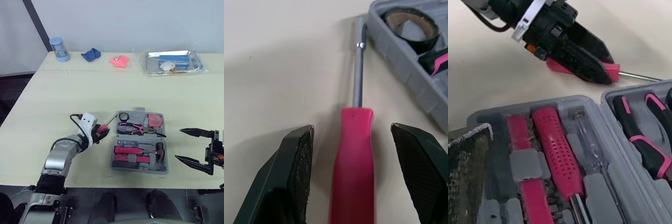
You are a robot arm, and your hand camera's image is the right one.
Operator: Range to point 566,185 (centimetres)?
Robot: about 25.7 centimetres
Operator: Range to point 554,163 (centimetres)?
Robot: about 27.3 centimetres
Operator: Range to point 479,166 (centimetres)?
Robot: about 8.9 centimetres
